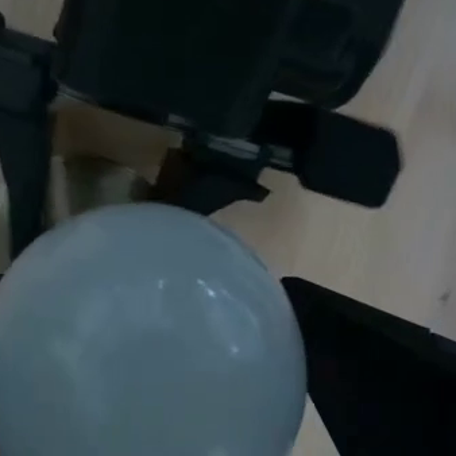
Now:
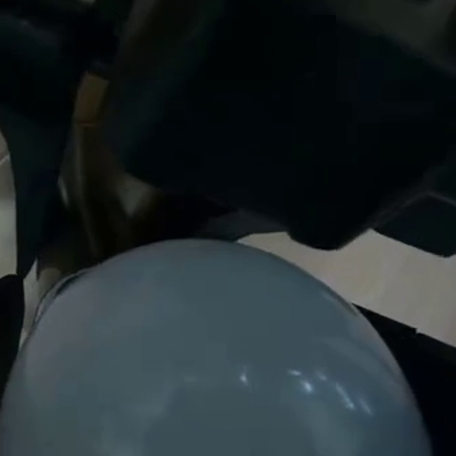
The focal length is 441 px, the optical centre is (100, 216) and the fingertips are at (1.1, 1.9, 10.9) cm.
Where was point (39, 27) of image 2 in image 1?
[17, 51]
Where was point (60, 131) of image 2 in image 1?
[36, 127]
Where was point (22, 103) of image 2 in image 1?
[3, 102]
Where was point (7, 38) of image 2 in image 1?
out of view
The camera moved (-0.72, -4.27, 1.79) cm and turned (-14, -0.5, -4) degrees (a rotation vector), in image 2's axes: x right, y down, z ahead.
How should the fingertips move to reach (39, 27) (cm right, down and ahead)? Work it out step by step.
Match in image 1: (17, 51)
Lens distortion: small
Without the rotation = (17, 51) rotated by (14, 0.5, 4) degrees = (27, -93)
Shift in y = -93 - 27 = -120 px
Pixels from centre = -93 - 216 = -309 px
Depth = (focal length * move down - pixels from centre * move ahead) / shift = (441 * (-4.27) - (-309) * 1.79) / (-120) = (-1883.07 - (-553.11)) / (-120) = -1329.96 / (-120) = 11.1 cm
Right of the camera = (x - centre x) * depth / focal length = (39 - 100) * 11.1 / 441 = -1.5 cm
Down from the camera = (y - centre y) * depth / focal length = (27 - 216) * 11.1 / 441 = -4.8 cm
Offset = (right, down, depth) - fingertips = (-1.5, -4.8, 11.1) - (1.1, 1.9, 10.9) = (-2.6, -6.7, 0.2) cm
Would closing now pinch that exact spot? no
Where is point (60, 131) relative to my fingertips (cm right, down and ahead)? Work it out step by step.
Match in image 1: (36, 127)
Lens distortion: small
Without the rotation = (36, 127) rotated by (14, 0.5, 4) degrees = (45, 2)
Shift in y = 2 - 131 = -129 px
Pixels from centre = 2 - 216 = -214 px
Depth = (focal length * move down - pixels from centre * move ahead) / shift = (441 * (-4.27) - (-214) * 1.79) / (-129) = (-1883.07 - (-383.06)) / (-129) = -1500.01 / (-129) = 11.6 cm
Right of the camera = (x - centre x) * depth / focal length = (60 - 100) * 11.6 / 441 = -1.1 cm
Down from the camera = (y - centre y) * depth / focal length = (131 - 216) * 11.6 / 441 = -2.2 cm
Offset = (right, down, depth) - fingertips = (-1.1, -2.2, 11.6) - (1.1, 1.9, 10.9) = (-2.2, -4.1, 0.7) cm
Would closing now pinch that exact spot? no
